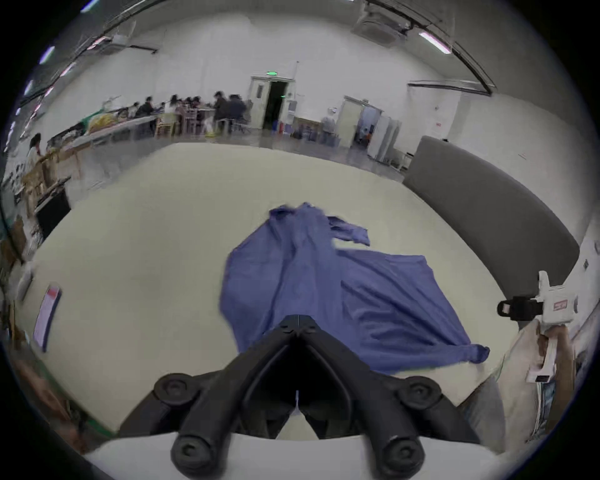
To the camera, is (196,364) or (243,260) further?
(243,260)

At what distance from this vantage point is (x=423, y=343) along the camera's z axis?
0.300m

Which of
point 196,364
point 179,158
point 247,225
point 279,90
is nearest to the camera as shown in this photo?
point 196,364

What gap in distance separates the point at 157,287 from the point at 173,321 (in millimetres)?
88

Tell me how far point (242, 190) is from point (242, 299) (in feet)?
1.564

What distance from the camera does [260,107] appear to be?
5383mm

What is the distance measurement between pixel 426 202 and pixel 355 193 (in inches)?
28.56

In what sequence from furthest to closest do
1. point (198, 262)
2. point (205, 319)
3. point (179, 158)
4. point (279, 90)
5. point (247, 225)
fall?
point (279, 90) > point (179, 158) > point (247, 225) > point (198, 262) > point (205, 319)

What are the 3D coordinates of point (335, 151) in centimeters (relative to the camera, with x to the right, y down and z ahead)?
(127.0, -323.1, 579.4)

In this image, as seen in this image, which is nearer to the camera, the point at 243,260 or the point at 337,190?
the point at 243,260

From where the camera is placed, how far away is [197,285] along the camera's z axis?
312 mm

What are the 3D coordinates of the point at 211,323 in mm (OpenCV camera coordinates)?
(-156, 144, 264)

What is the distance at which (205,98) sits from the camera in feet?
15.294

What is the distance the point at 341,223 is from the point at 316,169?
60.6 cm

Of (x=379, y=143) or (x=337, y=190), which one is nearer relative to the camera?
(x=337, y=190)

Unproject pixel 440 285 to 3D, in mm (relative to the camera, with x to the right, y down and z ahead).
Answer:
(482, 154, 472)

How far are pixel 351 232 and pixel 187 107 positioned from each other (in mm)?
5804

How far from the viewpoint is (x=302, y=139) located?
18.725 feet

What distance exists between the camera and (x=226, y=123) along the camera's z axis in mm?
3880

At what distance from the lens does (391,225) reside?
70.9cm

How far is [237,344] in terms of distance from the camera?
0.250 metres

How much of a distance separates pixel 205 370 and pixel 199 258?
0.242m

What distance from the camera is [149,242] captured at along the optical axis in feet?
1.160
